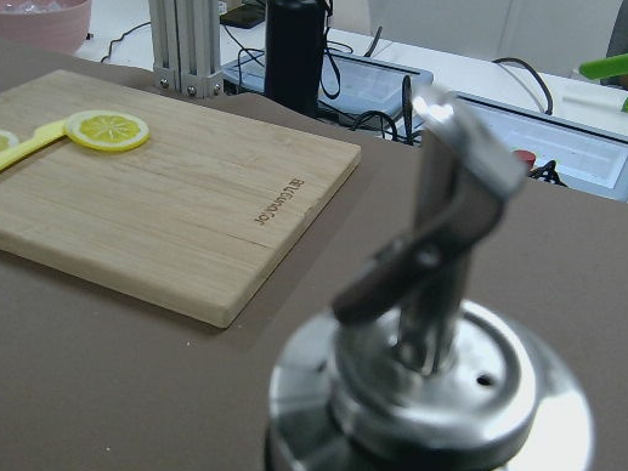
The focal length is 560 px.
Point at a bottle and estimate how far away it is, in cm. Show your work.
Position in the image: (298, 6)
Endpoints: (266, 37), (324, 44)
Size in the image = √((324 − 266)² + (44 − 37)²) = 58 px
Physical size ≈ 6.9 cm
Distance = focal length × physical size / size in the image = 560 × 6.9 / 58 = 66.6 cm
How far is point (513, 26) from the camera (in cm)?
218.0
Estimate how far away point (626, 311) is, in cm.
37.3
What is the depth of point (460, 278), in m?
0.151
